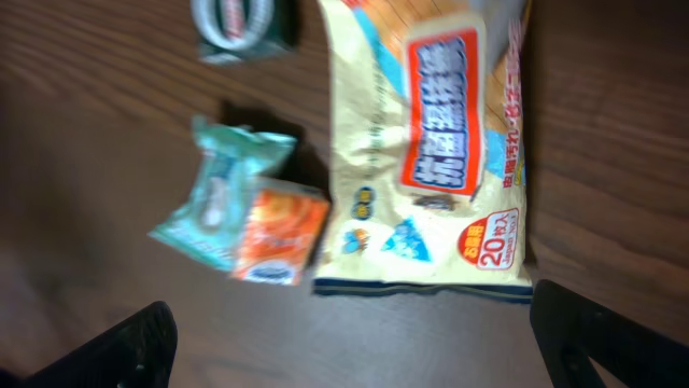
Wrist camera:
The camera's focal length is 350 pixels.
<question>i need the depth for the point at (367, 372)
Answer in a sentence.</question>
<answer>Its depth is about 281 millimetres.</answer>
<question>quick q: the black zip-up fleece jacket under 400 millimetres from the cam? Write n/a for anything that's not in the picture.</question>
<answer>n/a</answer>
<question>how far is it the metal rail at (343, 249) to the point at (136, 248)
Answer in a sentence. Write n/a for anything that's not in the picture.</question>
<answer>n/a</answer>
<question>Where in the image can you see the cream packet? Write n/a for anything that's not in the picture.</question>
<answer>(432, 162)</answer>
